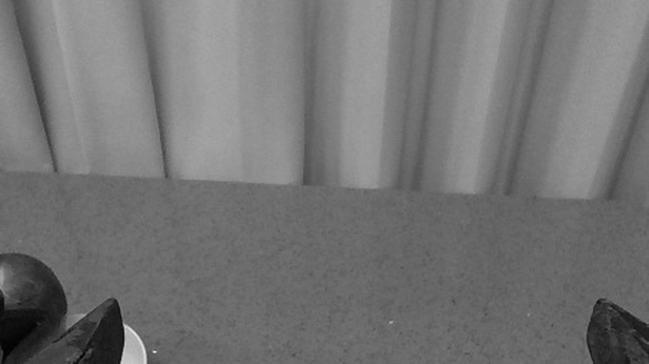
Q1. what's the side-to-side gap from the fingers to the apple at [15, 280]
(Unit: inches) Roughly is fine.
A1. It comes to 7 inches to the left.

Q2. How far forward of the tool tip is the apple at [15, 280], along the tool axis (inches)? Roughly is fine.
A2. The apple at [15, 280]: 8 inches.

